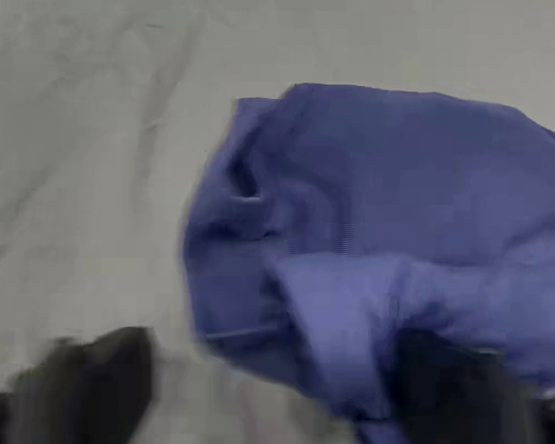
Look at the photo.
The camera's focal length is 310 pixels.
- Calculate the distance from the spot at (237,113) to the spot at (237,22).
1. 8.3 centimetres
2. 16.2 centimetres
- 1
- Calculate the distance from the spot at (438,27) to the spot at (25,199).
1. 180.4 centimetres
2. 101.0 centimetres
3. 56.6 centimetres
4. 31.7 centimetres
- 4
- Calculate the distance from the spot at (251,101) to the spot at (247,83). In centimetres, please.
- 1.9 centimetres.
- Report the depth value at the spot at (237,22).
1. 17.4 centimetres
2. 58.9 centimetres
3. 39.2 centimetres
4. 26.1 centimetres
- 1
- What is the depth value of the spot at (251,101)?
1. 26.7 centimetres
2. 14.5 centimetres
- 2
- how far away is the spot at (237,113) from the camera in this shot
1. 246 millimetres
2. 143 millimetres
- 2
